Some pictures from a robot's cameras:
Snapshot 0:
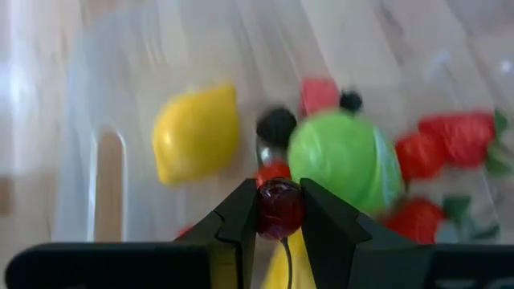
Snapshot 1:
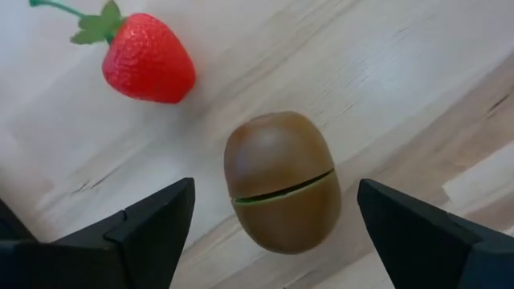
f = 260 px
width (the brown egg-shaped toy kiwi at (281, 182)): 4.7 centimetres
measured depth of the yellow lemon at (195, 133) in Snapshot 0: 12.4 centimetres
